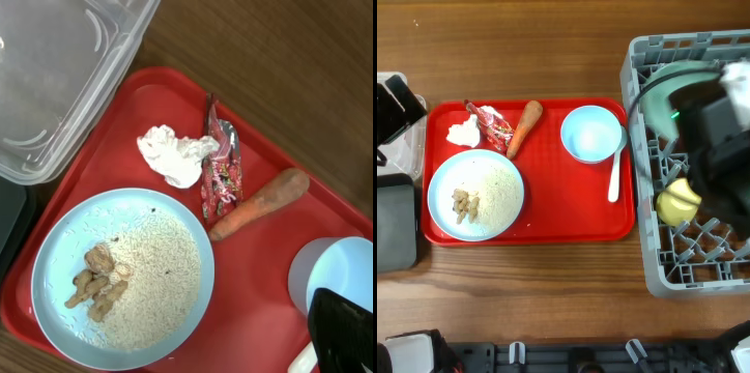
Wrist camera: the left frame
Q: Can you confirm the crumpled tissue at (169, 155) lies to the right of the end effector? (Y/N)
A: Y
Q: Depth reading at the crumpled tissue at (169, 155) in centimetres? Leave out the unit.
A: 32.7
